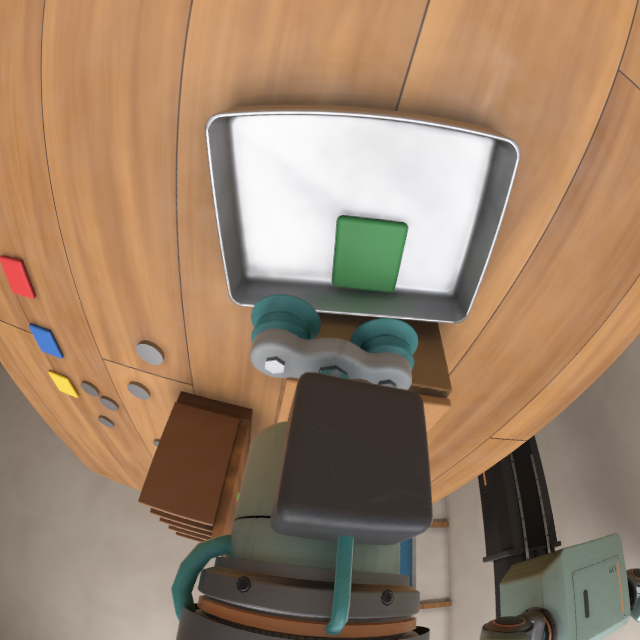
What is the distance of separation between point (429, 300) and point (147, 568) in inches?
92.39

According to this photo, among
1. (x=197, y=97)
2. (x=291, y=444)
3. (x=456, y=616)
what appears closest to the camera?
(x=291, y=444)

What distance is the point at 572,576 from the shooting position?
1.254 feet

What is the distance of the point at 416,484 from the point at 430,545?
2017 mm

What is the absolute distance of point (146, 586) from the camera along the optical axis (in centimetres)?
139.4

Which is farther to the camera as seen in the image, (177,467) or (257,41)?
(177,467)

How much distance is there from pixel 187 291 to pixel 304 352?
19.7cm

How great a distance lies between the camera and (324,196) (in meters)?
0.213

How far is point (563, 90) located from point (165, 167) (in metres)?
0.283

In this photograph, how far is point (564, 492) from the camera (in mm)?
899

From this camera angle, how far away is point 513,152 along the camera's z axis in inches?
5.91

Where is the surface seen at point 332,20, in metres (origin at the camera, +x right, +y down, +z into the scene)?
(0.007, -0.172, 0.135)

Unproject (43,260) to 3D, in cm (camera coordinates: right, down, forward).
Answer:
(-30.8, -6.6, 27.3)

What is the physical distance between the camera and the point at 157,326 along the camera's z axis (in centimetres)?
32.2

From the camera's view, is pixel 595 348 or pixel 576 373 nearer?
pixel 595 348

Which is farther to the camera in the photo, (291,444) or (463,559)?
(463,559)

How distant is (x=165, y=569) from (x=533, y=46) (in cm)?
250.8

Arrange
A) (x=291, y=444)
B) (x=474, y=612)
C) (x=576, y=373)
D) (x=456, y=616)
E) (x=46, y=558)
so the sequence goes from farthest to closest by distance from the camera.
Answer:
(x=46, y=558), (x=456, y=616), (x=474, y=612), (x=576, y=373), (x=291, y=444)

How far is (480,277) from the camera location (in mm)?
206

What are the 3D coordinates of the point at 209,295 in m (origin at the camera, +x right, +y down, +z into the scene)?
(-0.100, -0.022, 0.286)

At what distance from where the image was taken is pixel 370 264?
236 mm

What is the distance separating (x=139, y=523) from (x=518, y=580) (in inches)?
86.43

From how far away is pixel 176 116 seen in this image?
18.0cm
